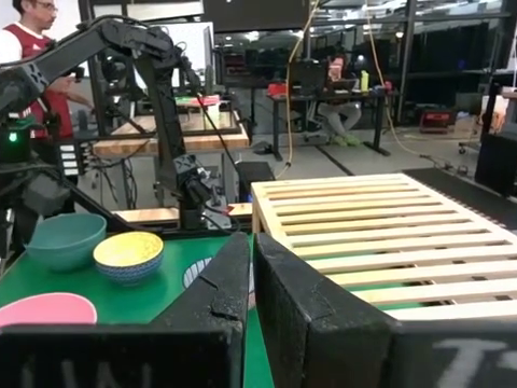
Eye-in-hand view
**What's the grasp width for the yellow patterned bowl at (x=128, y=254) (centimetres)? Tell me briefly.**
The yellow patterned bowl at (x=128, y=254) is roughly 11.7 cm across.

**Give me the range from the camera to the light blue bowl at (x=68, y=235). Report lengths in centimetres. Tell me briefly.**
The camera is separated from the light blue bowl at (x=68, y=235) by 70.6 cm.

